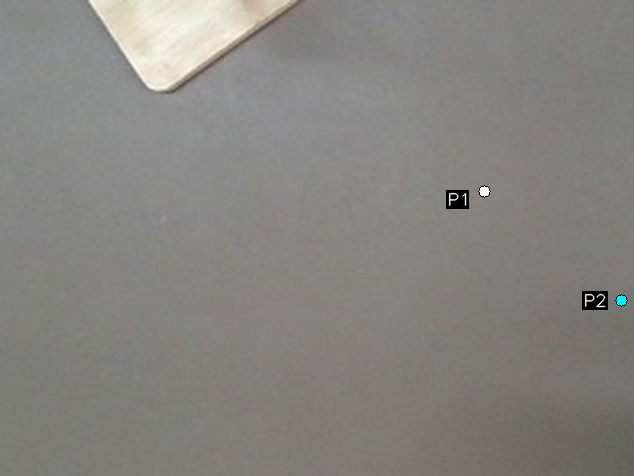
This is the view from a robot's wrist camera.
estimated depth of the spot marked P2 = 62.1 centimeters
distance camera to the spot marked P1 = 63.1 centimeters
